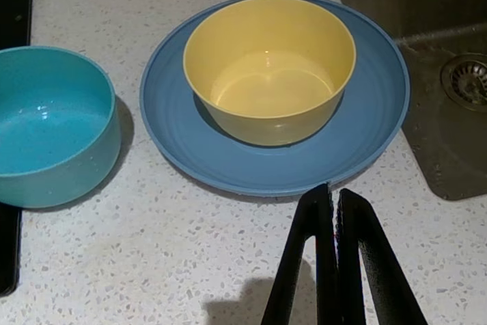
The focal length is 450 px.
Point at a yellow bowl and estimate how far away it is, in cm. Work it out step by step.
Position in the image: (268, 65)
Endpoints: (209, 112), (338, 18)
Span in the image = √((338 - 209)² + (112 - 18)²) = 160 px
Physical span ≈ 12.4 cm
Distance from the camera = focal length · physical span / span in the image = 450 · 12.4 / 160 = 34.9 cm
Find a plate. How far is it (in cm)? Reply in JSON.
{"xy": [373, 119], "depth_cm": 34.5}
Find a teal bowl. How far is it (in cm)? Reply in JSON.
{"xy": [19, 119], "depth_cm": 34.5}
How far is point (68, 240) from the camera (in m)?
0.316
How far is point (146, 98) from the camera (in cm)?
33.6
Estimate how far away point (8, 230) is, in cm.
30.9
